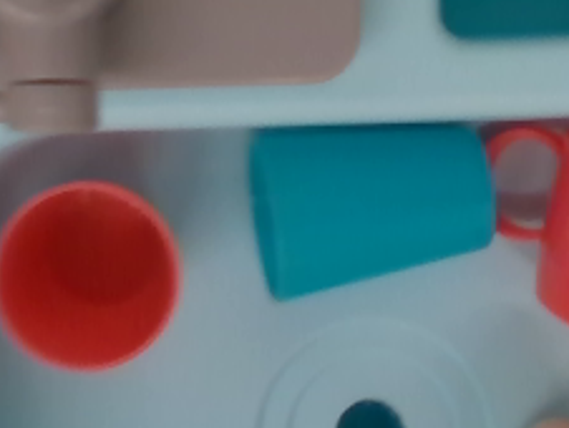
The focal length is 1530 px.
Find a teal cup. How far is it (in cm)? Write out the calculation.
Pixel: (353, 202)
Edges: (256, 218), (492, 179)
Size in the image = sqrt((492 - 256)^2 + (218 - 179)^2) = 239 px
Actual size ≈ 5.6 cm
Depth = focal length * actual size / size in the image = 1530 * 5.6 / 239 = 35.8 cm
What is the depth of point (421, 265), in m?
0.389
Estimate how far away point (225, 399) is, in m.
0.389
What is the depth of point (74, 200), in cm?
35.1
